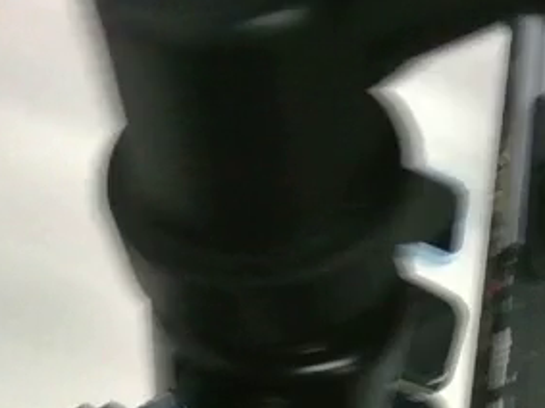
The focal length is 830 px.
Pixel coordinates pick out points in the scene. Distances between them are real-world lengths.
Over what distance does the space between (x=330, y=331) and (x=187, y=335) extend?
0.01 meters

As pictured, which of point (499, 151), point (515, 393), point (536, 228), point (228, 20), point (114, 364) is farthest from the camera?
point (499, 151)

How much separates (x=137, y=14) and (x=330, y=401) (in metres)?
0.05

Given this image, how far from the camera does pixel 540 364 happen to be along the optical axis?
0.55 meters

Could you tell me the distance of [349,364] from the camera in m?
0.09

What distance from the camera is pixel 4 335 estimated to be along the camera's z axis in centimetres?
44.7

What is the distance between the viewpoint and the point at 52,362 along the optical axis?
0.45 meters

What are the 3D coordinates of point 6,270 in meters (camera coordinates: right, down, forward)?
(-0.152, 0.038, 0.472)

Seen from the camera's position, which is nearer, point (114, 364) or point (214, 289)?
point (214, 289)

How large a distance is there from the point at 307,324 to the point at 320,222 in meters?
0.01

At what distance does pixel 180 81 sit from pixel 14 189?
457 millimetres

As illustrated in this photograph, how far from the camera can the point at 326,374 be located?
0.296ft

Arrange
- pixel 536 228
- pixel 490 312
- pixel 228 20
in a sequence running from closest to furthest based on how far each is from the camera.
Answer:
pixel 228 20 < pixel 490 312 < pixel 536 228

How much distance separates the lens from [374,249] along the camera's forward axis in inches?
3.35

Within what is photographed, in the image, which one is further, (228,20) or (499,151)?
(499,151)

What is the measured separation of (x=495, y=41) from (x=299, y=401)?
0.71 m

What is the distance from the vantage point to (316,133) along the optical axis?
0.08m

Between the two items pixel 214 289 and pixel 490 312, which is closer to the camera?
pixel 214 289

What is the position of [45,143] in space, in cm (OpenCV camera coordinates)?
(-14.4, -3.7, 53.4)

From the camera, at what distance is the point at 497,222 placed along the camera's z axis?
0.62 metres

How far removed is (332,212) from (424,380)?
0.45 metres

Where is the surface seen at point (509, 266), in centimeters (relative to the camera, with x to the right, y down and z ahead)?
(17.0, 4.6, 59.6)

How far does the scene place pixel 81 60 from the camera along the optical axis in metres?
0.59
